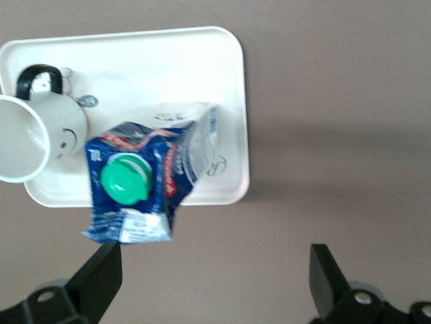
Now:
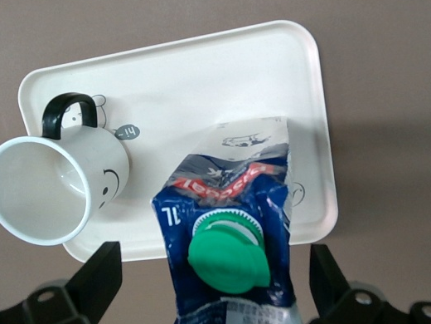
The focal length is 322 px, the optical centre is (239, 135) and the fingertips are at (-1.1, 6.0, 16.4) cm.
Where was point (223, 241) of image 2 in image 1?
[121, 171]
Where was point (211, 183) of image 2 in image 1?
[131, 140]
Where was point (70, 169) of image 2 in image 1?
[36, 125]
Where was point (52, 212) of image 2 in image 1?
[17, 158]
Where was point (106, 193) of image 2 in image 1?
[64, 148]
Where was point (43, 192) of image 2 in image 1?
[11, 141]
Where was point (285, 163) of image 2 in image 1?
[181, 132]
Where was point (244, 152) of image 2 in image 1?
[162, 125]
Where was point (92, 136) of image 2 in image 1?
[57, 101]
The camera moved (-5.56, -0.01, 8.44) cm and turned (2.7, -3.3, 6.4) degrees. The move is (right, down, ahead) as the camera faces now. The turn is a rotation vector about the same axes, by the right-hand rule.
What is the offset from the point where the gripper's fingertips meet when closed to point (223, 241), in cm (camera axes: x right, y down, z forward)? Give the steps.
Same point in image 1: (121, 171)
Lens distortion: small
With the camera's turn undone = (121, 171) rotated by (-2.7, 3.3, -6.4) degrees = (146, 197)
Shift in x = 146 - 223 = -77 px
Pixels from centre = 146 - 239 = -93 px
Depth = (focal length × move right - pixels from centre × move ahead) / shift = (322 × (-5.56) - (-93) × 8.44) / (-77) = (-1790.32 - (-784.92)) / (-77) = -1005.4 / (-77) = 13.1 cm
Right of the camera = (x - centre x) × depth / focal length = (223 - 239) × 13.1 / 322 = -0.7 cm
Down from the camera = (y - centre y) × depth / focal length = (241 - 135) × 13.1 / 322 = 4.3 cm
From the fingertips = (right, down, depth) - fingertips = (-0.7, 4.3, 13.1) - (-1.1, 6.0, 16.4) = (0.4, -1.7, -3.3) cm
Between the fingers? no
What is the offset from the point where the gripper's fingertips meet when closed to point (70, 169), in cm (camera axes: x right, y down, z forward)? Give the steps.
Same point in image 1: (36, 125)
Lens distortion: small
With the camera's turn undone = (36, 125) rotated by (-2.7, 3.3, -6.4) degrees = (62, 161)
Shift in x = 62 - 70 = -8 px, too small to triangulate
Depth by eye ≈ 34.3 cm
Right of the camera ≈ -18.2 cm
Down from the camera ≈ 3.7 cm
From the fingertips = (right, down, depth) - fingertips = (-18.2, 3.7, 34.3) - (-1.1, 6.0, 16.4) = (-17.1, -2.3, 17.9) cm
Between the fingers? no
